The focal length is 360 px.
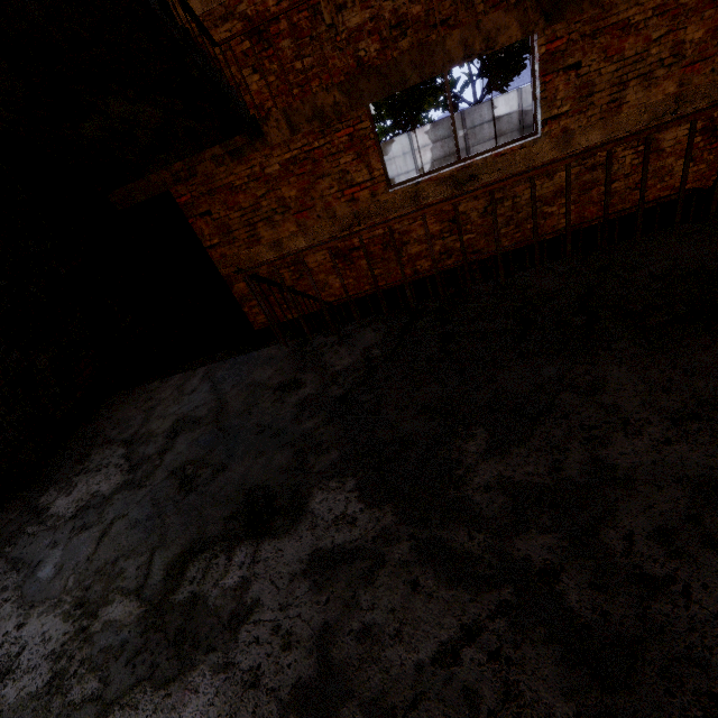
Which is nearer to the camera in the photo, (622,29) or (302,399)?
(302,399)

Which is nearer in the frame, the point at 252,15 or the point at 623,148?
the point at 252,15

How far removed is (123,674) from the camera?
1621 mm

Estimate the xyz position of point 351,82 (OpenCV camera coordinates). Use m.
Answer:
(-0.09, -3.26, 4.23)

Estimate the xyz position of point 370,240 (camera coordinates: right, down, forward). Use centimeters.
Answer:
(23, -229, 696)

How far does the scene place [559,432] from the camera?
1818 millimetres

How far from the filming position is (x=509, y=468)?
1.76 m

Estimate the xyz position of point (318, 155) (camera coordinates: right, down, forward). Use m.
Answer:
(-0.70, -3.46, 6.09)

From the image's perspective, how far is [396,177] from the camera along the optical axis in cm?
2102

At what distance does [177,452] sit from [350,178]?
17.7ft

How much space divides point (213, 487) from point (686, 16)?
8345mm

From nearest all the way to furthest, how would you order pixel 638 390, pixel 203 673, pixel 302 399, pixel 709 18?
pixel 203 673 < pixel 638 390 < pixel 302 399 < pixel 709 18

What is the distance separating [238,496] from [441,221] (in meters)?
6.11

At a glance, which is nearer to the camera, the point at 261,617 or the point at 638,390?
the point at 261,617

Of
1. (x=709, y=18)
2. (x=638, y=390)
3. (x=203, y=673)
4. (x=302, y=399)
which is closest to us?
(x=203, y=673)

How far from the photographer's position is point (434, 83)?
21109 millimetres

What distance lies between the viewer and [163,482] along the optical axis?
2.54 metres

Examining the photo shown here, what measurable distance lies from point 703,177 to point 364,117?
5993 millimetres

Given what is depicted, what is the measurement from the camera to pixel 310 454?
2275 millimetres

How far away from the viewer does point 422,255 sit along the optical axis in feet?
23.4

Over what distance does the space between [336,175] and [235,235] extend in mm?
2239

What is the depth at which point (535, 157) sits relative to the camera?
609 centimetres

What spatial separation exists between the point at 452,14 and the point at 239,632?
7207 mm
